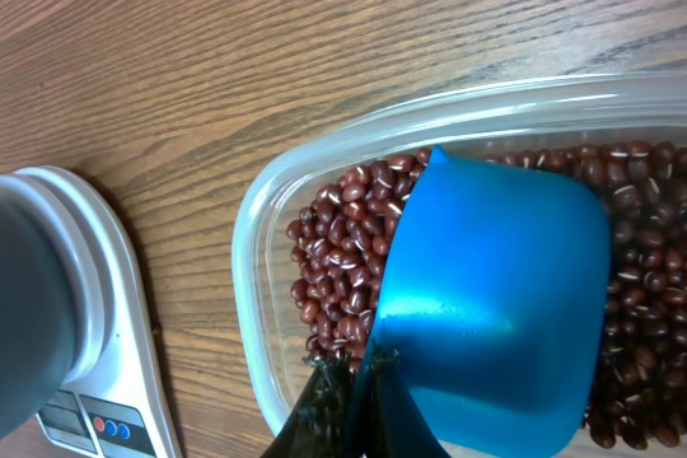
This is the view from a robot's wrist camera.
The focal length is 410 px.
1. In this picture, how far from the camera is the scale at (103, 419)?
291 millimeters
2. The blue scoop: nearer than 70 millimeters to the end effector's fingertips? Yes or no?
yes
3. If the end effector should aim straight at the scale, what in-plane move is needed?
left 188 millimeters, down 174 millimeters
